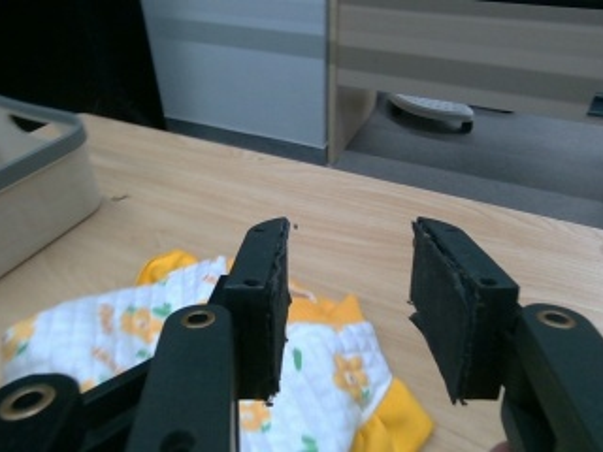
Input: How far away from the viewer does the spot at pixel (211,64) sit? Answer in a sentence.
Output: The z-distance from the camera to the spot at pixel (211,64) is 1471 mm.
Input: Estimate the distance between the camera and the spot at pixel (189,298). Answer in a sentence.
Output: The z-distance from the camera to the spot at pixel (189,298) is 292 mm.
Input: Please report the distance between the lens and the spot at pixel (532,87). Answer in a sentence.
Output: From where the picture was taken, the spot at pixel (532,87) is about 1129 mm away.
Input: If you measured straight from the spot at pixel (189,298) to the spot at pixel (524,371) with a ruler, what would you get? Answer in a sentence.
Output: The vector from the spot at pixel (189,298) to the spot at pixel (524,371) has a length of 256 mm.
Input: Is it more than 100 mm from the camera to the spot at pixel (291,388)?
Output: Yes.
